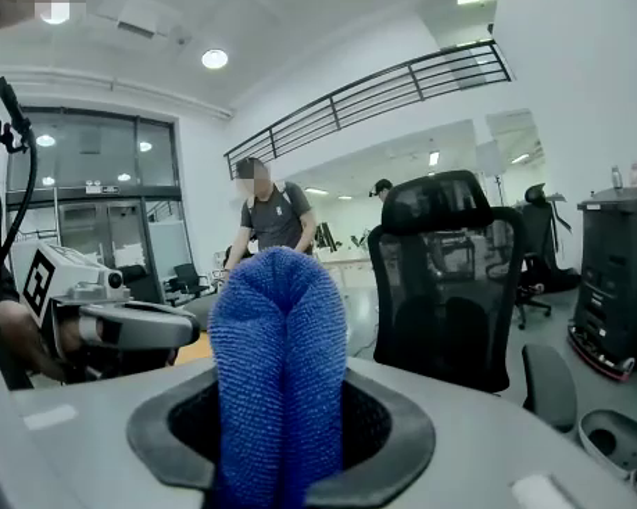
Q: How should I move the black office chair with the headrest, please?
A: Hold the backrest and push gently.
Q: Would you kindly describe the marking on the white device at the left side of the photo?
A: It has a black and white square marker pattern on it.
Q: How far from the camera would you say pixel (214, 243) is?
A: about 14.0 ft
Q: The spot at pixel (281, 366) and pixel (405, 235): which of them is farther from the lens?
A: pixel (405, 235)
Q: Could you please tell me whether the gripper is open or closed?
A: The blue, textured pads appear to be pressed together, so the gripper looks closed.
